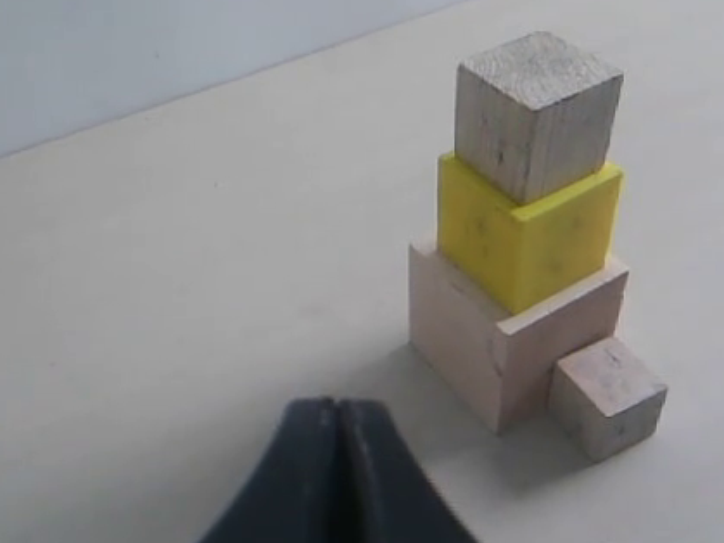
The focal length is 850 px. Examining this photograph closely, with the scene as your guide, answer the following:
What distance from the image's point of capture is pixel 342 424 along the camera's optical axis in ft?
0.351

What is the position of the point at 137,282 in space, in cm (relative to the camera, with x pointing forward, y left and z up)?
(50.3, 13.4, -0.7)

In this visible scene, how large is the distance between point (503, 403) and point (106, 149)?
34.9cm

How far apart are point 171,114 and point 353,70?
0.147m

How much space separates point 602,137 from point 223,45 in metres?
0.367

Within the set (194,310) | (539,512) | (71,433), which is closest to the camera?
(539,512)

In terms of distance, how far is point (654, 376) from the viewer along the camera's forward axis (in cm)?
40.4

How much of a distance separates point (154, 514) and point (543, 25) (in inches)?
19.93

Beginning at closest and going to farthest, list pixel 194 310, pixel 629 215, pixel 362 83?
pixel 194 310, pixel 629 215, pixel 362 83

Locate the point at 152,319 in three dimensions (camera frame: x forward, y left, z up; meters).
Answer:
(0.483, 0.119, -0.027)

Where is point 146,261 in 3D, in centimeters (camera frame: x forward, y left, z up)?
(51.6, 13.2, 0.6)

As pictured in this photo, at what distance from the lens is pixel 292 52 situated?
66.7 cm

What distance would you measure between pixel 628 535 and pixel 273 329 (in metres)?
0.206

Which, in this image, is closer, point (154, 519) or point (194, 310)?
point (154, 519)

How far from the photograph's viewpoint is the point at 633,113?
613mm

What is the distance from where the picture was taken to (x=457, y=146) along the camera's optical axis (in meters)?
0.364

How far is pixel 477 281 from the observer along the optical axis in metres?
0.389

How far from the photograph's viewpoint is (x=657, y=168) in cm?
56.7

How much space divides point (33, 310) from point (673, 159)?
41.6cm

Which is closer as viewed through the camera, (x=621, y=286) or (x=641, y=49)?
(x=621, y=286)

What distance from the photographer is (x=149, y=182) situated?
57.1 cm

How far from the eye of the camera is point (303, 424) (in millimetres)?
107

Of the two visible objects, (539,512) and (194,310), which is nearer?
(539,512)
